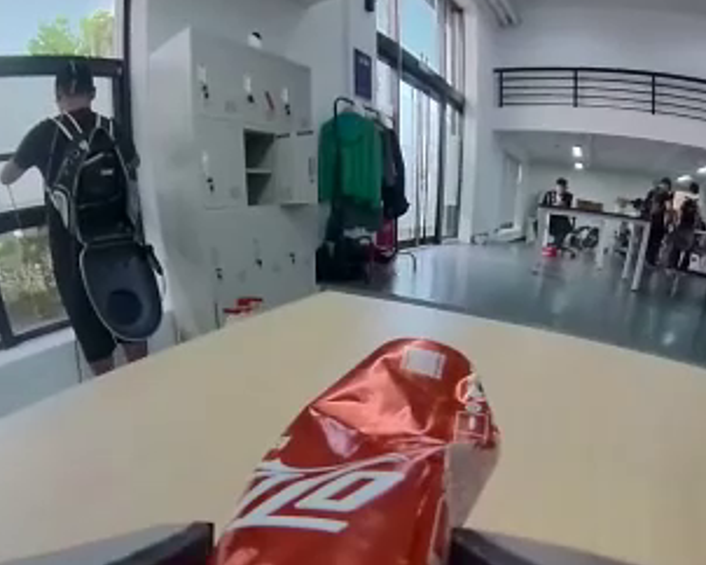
* **distance from camera to the person at (90,236):** 1.22 meters.
